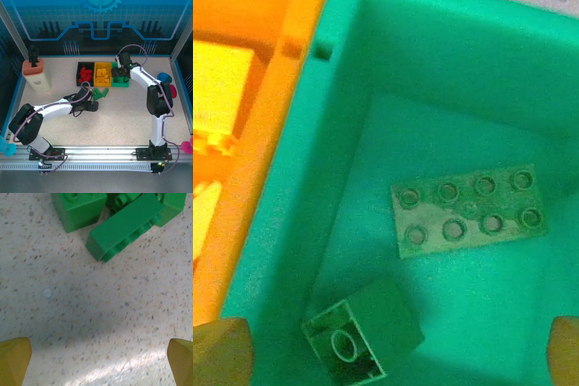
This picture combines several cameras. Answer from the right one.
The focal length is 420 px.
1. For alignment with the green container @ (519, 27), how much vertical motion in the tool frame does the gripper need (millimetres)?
up 59
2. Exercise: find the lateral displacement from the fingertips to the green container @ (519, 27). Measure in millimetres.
right 37
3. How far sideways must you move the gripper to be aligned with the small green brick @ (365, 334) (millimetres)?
left 12
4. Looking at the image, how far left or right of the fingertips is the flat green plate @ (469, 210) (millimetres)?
right 31
